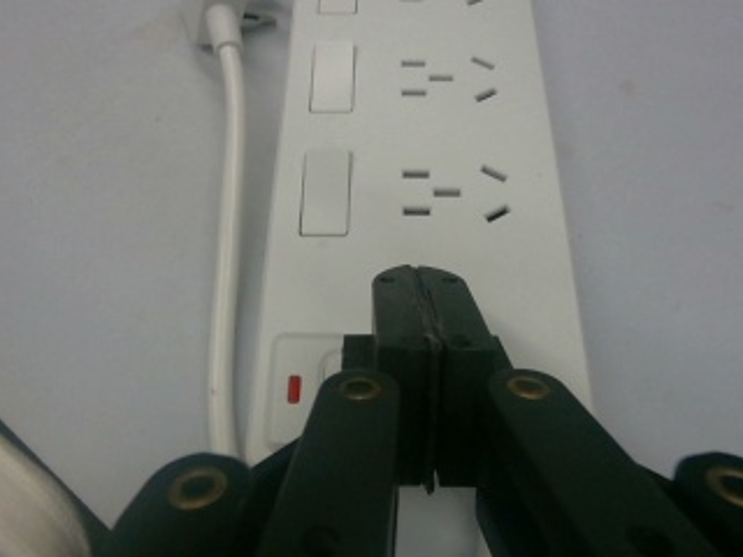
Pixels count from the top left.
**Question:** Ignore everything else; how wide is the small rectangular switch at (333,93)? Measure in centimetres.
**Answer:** 1.4 cm

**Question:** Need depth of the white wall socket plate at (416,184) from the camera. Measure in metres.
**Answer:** 0.150 m

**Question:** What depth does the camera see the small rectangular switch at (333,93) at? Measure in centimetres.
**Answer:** 16.3 cm

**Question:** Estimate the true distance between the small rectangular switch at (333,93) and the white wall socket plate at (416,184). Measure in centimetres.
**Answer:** 4.3 cm

